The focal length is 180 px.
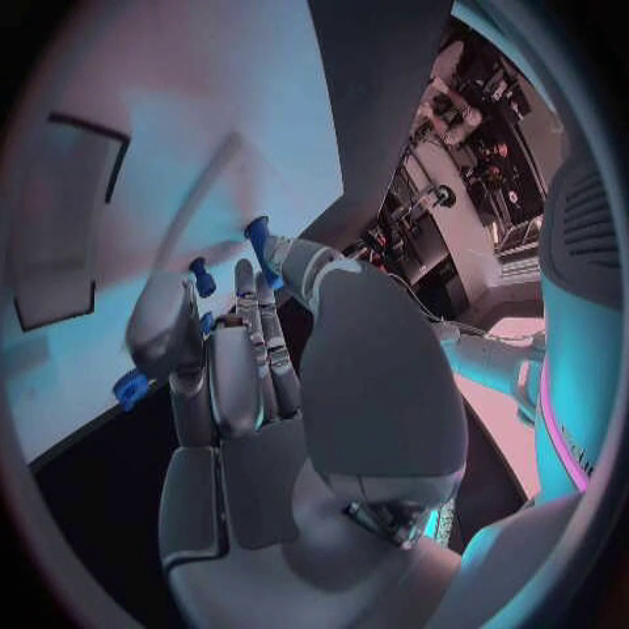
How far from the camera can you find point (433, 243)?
121.7cm

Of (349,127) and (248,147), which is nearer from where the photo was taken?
(248,147)

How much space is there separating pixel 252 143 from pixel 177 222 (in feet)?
0.165

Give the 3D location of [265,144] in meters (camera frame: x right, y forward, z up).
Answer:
(-0.024, 0.076, 0.072)

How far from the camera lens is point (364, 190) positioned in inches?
9.44

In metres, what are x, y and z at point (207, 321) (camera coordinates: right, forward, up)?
(-0.121, 0.189, -0.007)

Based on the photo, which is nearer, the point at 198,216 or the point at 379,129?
the point at 198,216

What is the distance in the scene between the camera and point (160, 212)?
0.060 metres

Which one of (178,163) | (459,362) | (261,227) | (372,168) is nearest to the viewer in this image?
(178,163)

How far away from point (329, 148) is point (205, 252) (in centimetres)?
11.0

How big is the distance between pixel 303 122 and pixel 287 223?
93 mm

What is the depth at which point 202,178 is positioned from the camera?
65 mm

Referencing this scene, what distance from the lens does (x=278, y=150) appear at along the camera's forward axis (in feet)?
0.278

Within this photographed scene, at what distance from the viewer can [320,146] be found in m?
0.103

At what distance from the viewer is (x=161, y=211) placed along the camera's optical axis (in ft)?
0.199

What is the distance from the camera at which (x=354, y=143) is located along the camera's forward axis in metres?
0.123

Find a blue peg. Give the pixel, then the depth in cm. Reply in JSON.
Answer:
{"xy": [261, 245], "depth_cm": 11.7}

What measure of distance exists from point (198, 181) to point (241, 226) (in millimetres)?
50
